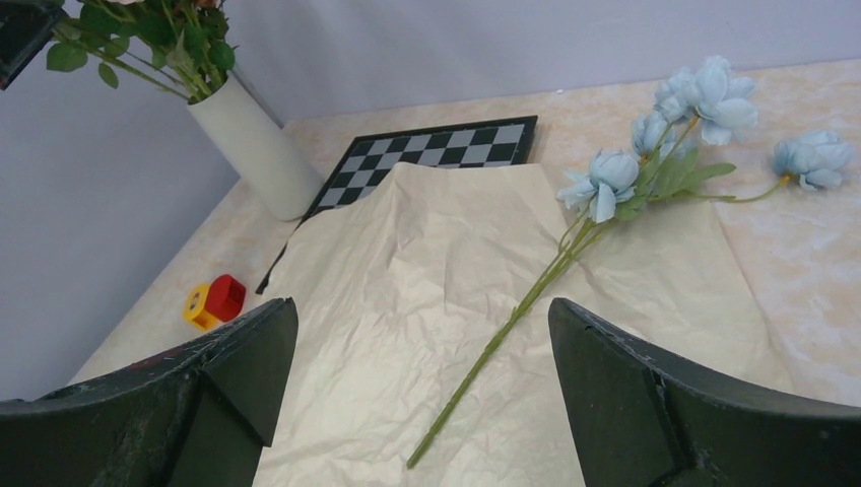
Input: To centre the yellow block at (195, 315) in the next shot, should the wrist yaw left or right?
Output: Left.
Input: Trimming the image from the top edge downward, which of the white vase at (258, 149) or the yellow block at (195, 315) stays visible longer?
Output: The yellow block.
